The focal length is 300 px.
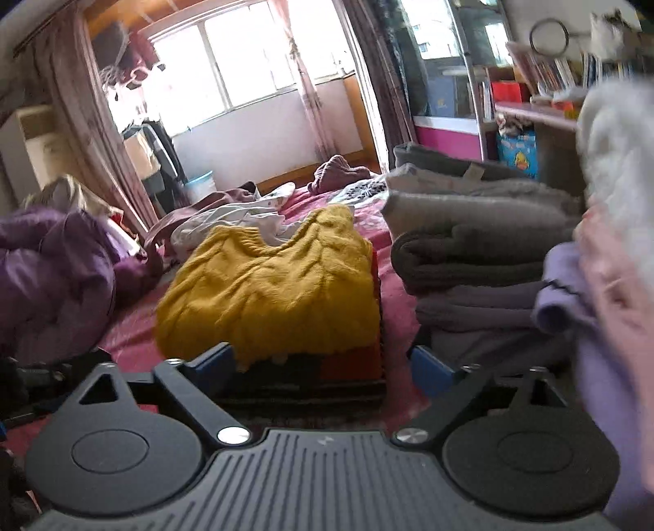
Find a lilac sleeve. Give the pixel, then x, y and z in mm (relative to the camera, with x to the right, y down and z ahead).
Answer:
[572, 302], at (143, 15, 130)

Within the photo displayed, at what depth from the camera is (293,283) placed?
0.237 metres

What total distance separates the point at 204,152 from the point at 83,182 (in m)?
1.577

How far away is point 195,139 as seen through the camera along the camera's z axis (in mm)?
2854

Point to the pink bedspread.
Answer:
(396, 286)

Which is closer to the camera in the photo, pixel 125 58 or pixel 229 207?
pixel 229 207

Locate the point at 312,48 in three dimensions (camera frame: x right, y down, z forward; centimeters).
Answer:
(-10.6, -245.6, 262.3)

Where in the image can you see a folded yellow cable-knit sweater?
(269,286)

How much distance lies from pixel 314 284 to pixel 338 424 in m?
0.138

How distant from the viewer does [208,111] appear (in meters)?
2.776

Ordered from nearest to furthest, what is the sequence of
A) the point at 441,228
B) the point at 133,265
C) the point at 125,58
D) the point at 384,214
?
the point at 441,228
the point at 384,214
the point at 133,265
the point at 125,58

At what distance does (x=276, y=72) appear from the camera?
274.0 centimetres

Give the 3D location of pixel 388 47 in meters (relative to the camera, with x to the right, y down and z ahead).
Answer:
(0.421, -1.452, 1.507)

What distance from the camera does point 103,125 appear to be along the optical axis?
4.891ft

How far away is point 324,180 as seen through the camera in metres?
0.941

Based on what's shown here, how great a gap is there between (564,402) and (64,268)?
822 millimetres

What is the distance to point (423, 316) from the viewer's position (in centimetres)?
27.7

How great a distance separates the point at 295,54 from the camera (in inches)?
102.83

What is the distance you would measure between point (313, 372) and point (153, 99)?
3532 mm

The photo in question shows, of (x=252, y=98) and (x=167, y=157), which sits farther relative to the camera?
(x=252, y=98)
